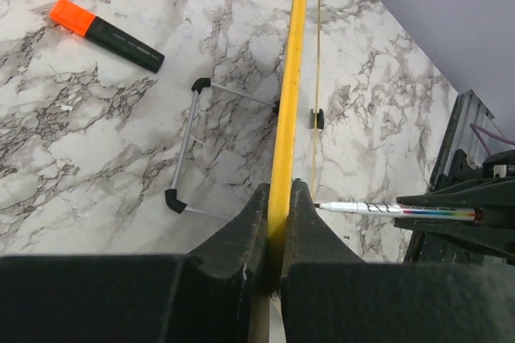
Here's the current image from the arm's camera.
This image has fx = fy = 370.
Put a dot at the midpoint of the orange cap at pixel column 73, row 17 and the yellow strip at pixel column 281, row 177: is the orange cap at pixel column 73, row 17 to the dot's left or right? left
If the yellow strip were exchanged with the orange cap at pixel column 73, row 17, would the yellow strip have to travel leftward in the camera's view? yes
